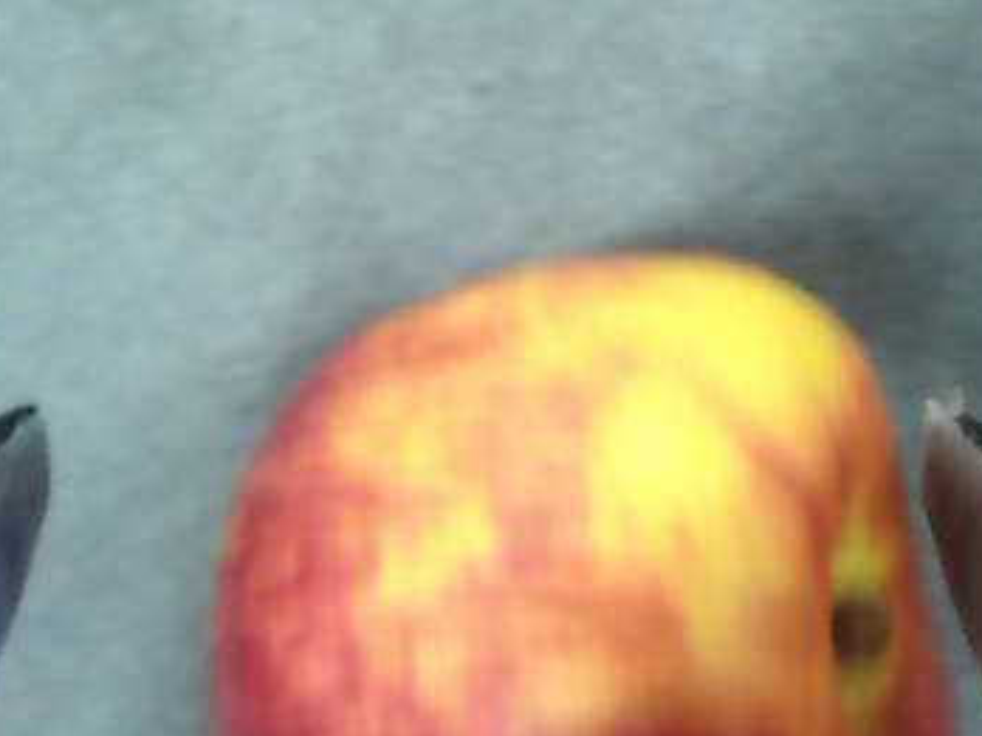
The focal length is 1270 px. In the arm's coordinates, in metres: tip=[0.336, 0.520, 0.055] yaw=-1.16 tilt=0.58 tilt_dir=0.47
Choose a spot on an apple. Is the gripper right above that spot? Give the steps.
Apple: at (596, 571)
Spot straight below the gripper: (501, 441)
Gap right in the image ≈ 0.009 m
Gap up in the image ≈ -0.010 m
Image right, in the arm's axes = (cos(yaw), sin(yaw)) = (cos(-1.16), sin(-1.16)) = (0.399, -0.917)
Image up, in the arm's axes = (-sin(yaw), cos(yaw)) = (0.917, 0.399)
Move = gap right × image right + gap up × image up = 0.009 × (0.399, -0.917) + (-0.010) × (0.917, 0.399) = (-0.006, -0.012) m
New position = tip + move = (0.336, 0.520) + (-0.006, -0.012) = (0.330, 0.508) m
Distance to move = √((-0.006)² + (-0.012)²) = 0.013 m
Lined up (within 0.02 m)? 0.013 < 0.02, so yes
